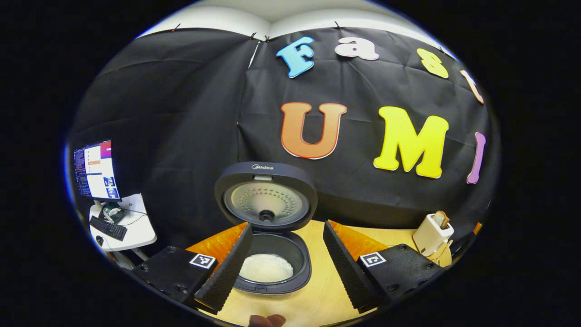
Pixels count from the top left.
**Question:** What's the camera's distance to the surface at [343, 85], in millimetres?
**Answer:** 528

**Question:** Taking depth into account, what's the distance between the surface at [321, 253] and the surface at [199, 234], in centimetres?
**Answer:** 82.0

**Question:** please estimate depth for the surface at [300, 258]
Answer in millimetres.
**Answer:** 293

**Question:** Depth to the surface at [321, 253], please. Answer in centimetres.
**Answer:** 42.1

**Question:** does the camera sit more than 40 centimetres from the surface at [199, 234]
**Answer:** yes

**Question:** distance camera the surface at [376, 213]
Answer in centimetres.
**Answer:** 51.9

